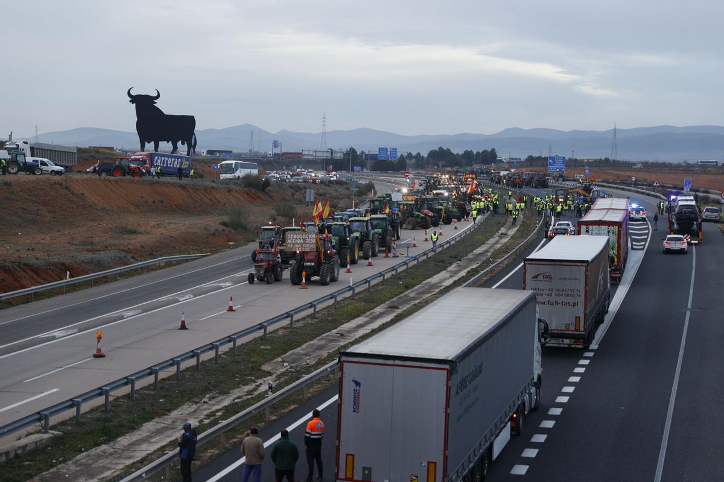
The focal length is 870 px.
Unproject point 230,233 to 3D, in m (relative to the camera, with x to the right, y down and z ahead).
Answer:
(-9.03, -0.52, 60.06)

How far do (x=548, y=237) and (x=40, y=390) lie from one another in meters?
43.7

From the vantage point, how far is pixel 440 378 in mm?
12508

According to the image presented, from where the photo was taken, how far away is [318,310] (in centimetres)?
3381

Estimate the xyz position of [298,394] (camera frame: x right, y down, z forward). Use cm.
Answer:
(-157, 378, 2147)

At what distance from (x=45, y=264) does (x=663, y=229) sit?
49836 mm

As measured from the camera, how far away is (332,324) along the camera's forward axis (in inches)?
1219

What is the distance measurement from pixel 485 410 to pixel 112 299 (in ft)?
81.3

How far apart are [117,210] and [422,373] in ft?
182

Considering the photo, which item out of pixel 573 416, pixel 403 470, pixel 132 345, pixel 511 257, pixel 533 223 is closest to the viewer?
pixel 403 470

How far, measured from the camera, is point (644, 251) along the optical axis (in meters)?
57.1

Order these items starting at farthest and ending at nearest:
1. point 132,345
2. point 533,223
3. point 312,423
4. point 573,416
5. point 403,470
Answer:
point 533,223
point 132,345
point 573,416
point 312,423
point 403,470

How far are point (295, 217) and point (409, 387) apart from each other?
59222 mm

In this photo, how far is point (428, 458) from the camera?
1245 cm

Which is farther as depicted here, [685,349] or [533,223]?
[533,223]

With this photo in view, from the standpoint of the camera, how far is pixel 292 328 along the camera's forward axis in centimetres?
2988

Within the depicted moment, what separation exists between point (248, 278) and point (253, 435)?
2602 cm

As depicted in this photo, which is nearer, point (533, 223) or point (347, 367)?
point (347, 367)

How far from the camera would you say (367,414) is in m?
12.7

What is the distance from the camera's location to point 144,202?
68.7m

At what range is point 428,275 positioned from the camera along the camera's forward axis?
44.5 meters

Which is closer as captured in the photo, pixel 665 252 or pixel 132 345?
pixel 132 345

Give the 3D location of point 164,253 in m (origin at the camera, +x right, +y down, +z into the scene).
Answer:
(-11.37, 0.75, 50.22)
